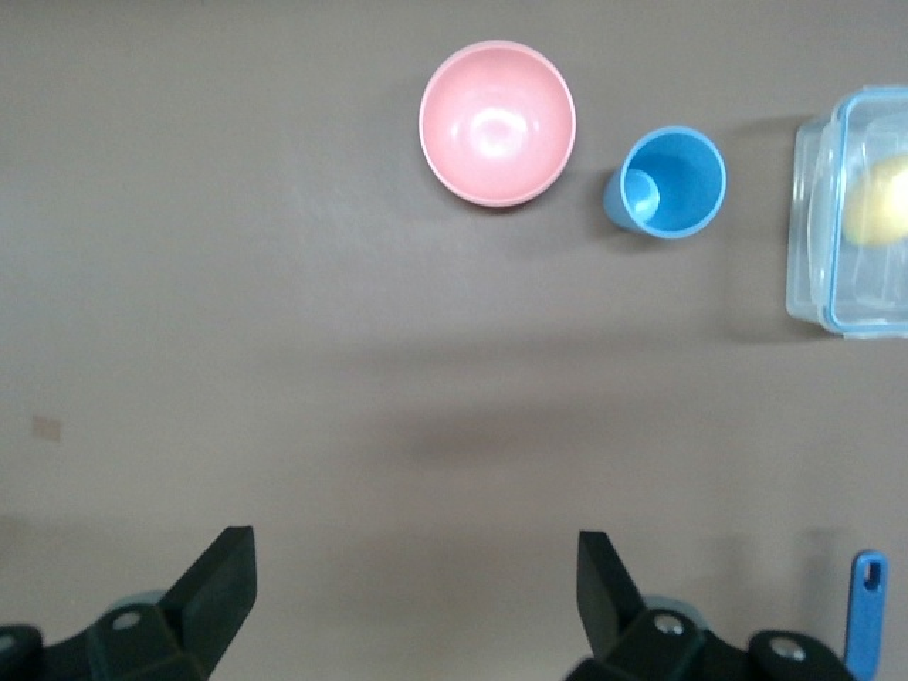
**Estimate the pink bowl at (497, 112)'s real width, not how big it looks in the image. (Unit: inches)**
About 5.4in across.

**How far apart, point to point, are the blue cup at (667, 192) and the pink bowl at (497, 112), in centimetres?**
Looks like 17.6cm.

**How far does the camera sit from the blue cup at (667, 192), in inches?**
It's 20.2in away.

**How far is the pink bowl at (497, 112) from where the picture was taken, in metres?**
Looks like 0.511m.

